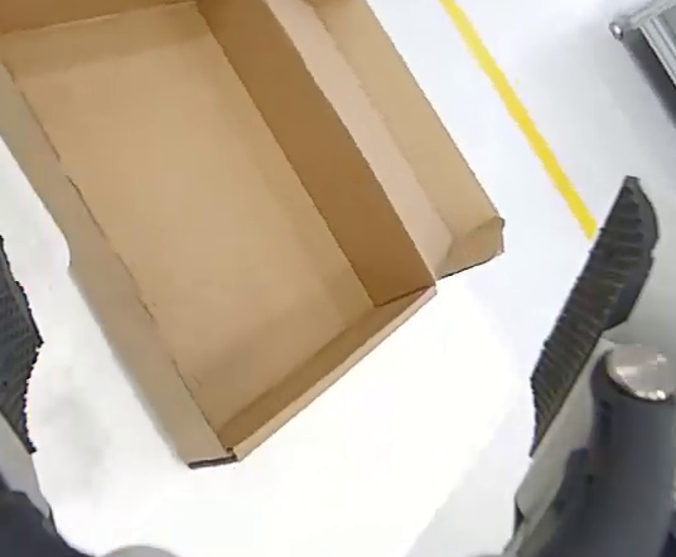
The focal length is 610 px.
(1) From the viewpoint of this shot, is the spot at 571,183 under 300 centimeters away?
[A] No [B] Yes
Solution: B
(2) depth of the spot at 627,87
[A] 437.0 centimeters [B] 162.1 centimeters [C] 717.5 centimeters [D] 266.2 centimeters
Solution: D
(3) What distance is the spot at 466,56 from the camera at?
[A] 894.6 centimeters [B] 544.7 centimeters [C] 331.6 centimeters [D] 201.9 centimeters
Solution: D
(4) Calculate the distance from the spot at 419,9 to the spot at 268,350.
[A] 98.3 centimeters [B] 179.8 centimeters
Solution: B
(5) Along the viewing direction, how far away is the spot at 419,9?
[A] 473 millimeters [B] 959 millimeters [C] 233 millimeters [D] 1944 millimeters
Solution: D
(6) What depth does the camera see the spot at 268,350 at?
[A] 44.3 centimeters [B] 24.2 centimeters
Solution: A
